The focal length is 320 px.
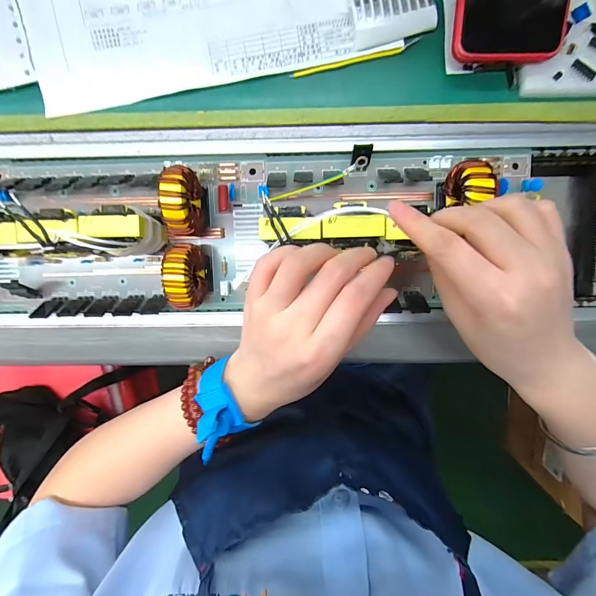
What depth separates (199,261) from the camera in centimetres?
26.6

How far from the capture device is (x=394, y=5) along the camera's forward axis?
0.232 meters

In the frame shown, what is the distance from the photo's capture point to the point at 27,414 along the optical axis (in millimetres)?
533

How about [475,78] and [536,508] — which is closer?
[475,78]

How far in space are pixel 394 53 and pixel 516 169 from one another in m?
0.139

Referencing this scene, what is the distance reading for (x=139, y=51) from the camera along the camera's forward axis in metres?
0.254

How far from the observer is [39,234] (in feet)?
0.753

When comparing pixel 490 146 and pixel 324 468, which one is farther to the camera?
pixel 490 146

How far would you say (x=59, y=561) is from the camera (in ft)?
0.675

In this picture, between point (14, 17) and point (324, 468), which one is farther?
point (14, 17)

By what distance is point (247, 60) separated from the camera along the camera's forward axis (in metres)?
0.252

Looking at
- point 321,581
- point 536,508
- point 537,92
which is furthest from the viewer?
point 536,508

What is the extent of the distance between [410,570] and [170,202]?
0.294m

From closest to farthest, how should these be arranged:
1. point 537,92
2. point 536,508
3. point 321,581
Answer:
1. point 321,581
2. point 537,92
3. point 536,508

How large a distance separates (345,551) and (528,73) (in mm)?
367

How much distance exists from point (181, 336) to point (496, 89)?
331 mm

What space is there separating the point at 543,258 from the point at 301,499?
0.606ft

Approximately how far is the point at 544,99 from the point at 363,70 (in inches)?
5.59

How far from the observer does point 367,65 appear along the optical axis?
252 mm

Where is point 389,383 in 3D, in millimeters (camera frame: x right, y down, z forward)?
(115, 105, 400)

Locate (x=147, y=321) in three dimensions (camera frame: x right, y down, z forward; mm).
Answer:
(-136, 20, 291)

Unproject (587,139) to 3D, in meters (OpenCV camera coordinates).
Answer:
(0.244, -0.134, 0.262)

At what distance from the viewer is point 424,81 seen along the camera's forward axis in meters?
0.251
